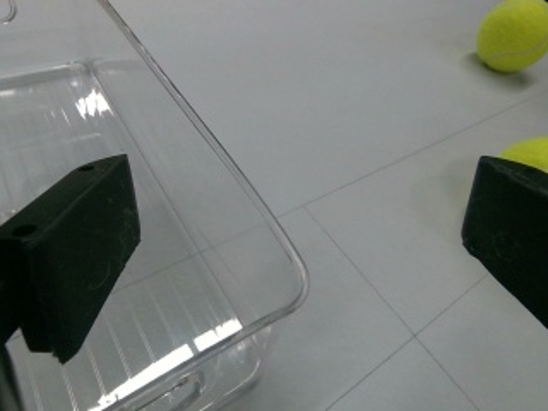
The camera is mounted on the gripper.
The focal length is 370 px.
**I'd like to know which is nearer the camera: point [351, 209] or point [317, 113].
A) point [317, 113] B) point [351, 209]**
B

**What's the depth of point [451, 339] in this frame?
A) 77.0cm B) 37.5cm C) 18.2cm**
C

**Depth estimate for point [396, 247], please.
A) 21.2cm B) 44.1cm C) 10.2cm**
A

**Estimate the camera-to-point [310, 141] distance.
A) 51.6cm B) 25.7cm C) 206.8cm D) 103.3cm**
B

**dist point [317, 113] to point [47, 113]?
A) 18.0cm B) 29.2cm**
A

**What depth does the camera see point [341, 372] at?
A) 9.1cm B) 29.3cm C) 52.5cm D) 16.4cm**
D

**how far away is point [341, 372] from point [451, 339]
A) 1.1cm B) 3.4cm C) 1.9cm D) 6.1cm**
D

